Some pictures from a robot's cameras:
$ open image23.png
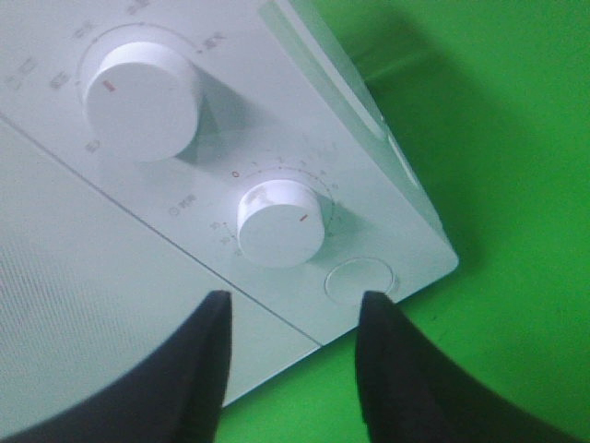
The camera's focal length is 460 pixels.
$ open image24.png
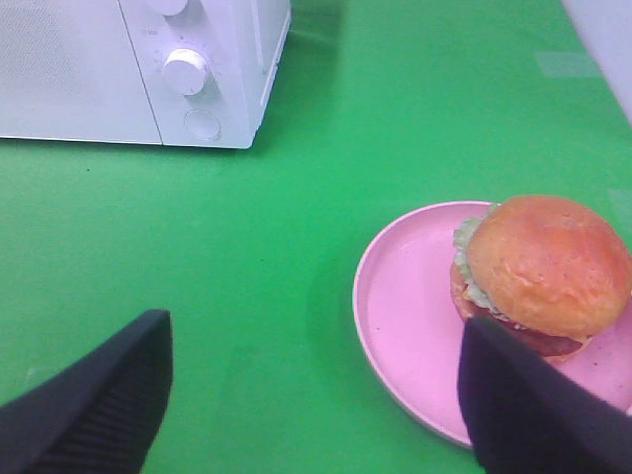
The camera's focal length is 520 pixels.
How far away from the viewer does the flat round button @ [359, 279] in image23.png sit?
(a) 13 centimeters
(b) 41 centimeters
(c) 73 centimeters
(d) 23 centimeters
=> d
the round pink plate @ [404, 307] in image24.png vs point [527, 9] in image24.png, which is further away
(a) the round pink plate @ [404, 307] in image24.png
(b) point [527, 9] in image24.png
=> b
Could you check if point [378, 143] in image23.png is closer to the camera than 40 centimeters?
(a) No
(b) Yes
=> b
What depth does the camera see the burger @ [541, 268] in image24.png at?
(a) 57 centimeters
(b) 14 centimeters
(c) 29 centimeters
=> c
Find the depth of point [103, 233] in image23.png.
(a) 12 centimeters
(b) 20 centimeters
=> b
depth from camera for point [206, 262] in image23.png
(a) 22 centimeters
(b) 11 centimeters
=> a
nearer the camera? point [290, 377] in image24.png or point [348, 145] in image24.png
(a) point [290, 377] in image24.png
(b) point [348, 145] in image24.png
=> a
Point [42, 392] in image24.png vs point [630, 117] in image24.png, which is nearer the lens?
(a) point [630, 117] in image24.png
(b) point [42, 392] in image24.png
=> b
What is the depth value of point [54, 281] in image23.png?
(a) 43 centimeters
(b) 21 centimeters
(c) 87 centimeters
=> b
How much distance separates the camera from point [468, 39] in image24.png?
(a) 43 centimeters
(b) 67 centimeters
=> b
